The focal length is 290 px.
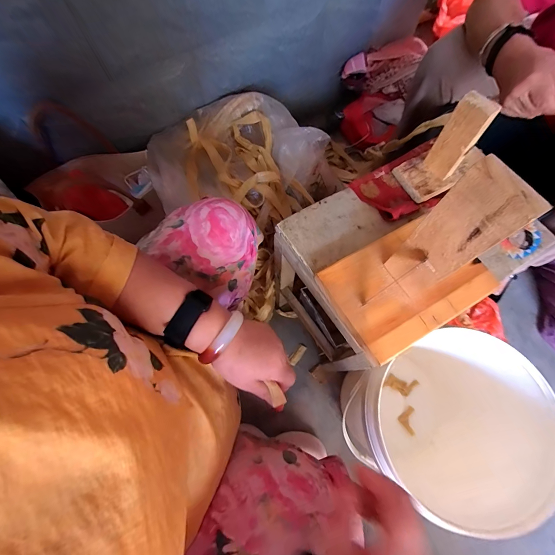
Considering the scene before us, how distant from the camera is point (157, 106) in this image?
0.771 meters

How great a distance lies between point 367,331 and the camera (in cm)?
36.2

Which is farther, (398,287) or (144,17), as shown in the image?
(144,17)

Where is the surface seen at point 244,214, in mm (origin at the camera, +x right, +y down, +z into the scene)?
(-49, -95, 429)

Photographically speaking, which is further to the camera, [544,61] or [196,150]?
[196,150]

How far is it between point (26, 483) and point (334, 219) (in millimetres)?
424

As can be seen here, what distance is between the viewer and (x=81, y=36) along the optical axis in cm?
56.6

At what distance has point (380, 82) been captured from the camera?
96.8cm

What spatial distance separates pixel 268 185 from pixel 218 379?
441 mm

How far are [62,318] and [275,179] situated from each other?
20.39 inches

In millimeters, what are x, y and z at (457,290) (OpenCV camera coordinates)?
(241, 17, 383)

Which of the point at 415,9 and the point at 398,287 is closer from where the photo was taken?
the point at 398,287

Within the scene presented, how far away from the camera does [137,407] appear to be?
0.221 meters

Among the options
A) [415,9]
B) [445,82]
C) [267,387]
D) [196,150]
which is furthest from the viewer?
[415,9]

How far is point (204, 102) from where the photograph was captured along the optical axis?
830 millimetres

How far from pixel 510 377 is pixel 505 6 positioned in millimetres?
668

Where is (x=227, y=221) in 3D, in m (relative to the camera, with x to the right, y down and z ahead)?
(-0.071, -0.079, 0.403)

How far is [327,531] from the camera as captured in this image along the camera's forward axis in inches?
11.46

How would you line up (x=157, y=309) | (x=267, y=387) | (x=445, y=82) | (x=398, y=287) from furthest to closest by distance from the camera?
1. (x=445, y=82)
2. (x=398, y=287)
3. (x=267, y=387)
4. (x=157, y=309)

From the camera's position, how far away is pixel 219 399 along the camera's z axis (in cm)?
35.2

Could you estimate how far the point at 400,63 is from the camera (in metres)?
0.924

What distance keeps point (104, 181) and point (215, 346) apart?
0.663 meters
